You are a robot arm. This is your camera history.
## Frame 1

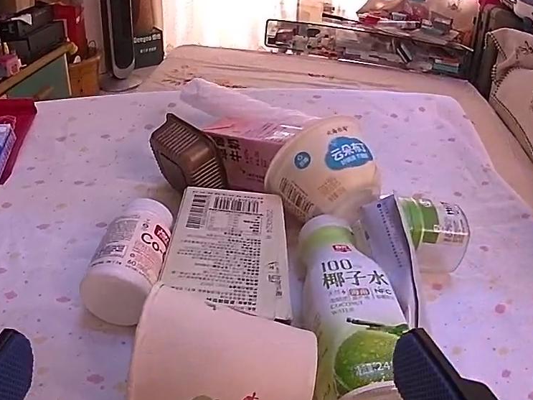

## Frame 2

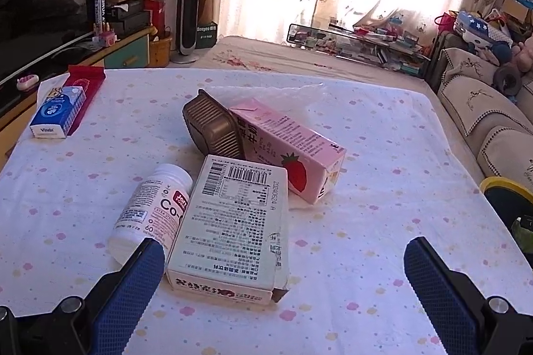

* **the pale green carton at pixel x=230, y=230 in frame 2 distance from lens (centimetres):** 20.3
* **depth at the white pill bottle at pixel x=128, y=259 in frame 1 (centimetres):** 25.9
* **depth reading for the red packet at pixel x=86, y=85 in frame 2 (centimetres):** 34.9
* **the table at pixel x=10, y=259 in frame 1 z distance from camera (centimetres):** 32.1
